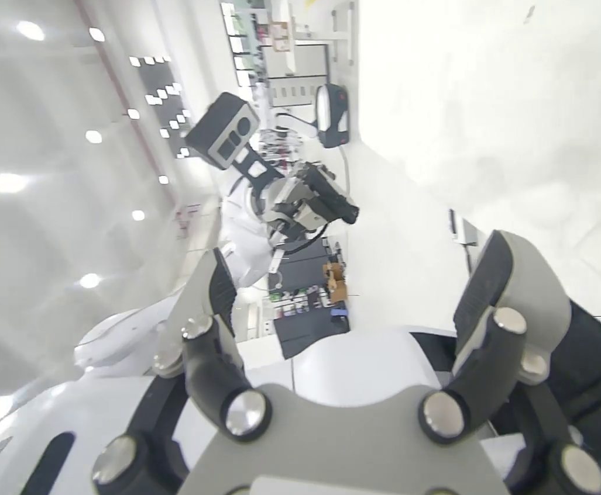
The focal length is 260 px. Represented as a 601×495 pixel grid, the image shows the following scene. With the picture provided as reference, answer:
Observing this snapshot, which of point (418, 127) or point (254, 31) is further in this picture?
point (254, 31)

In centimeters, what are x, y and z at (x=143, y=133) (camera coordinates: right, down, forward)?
(-371.4, -284.2, 704.8)

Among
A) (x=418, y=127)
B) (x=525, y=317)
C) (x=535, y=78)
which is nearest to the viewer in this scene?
(x=525, y=317)

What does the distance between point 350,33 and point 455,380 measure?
3.08 meters

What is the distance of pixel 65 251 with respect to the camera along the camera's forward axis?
16.274 ft

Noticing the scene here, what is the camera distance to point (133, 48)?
6.54 m

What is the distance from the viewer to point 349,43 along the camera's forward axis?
2.38m

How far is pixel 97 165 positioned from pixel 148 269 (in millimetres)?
2303

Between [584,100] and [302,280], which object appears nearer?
[584,100]

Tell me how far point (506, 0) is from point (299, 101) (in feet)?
12.69

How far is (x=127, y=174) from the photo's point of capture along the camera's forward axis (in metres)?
6.43

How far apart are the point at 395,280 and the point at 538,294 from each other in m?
2.48

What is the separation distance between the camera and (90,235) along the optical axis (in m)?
5.41

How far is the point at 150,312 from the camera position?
557mm

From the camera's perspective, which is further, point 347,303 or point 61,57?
point 61,57

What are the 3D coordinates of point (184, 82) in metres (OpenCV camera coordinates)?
(-2.718, -4.046, 6.708)

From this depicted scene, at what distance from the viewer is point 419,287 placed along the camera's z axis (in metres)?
1.91

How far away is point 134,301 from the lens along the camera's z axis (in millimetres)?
6098

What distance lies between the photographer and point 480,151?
0.824ft

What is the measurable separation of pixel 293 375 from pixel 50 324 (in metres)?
5.51

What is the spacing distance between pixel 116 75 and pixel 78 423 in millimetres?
8286

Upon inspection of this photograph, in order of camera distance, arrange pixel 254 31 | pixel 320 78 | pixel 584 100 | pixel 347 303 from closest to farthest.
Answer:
pixel 584 100
pixel 320 78
pixel 347 303
pixel 254 31

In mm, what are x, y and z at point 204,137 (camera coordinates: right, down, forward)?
(-85, -103, 253)
